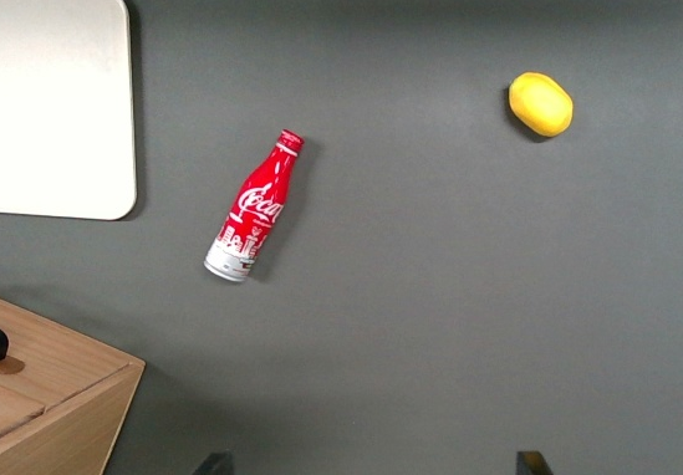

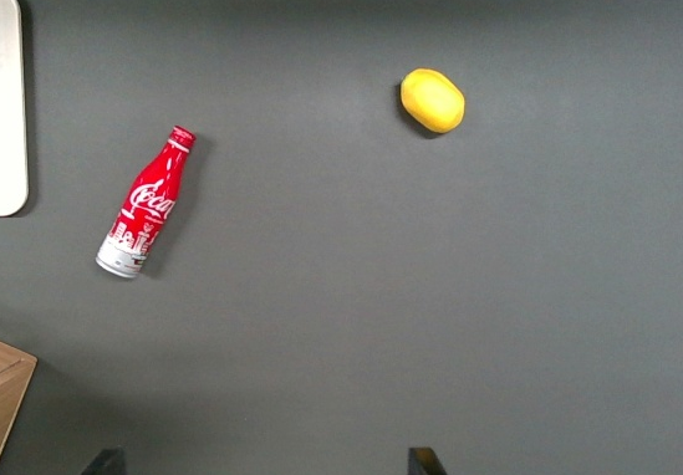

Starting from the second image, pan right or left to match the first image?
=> left
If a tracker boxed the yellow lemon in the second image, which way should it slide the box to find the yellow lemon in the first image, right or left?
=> right
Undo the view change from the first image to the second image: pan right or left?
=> left
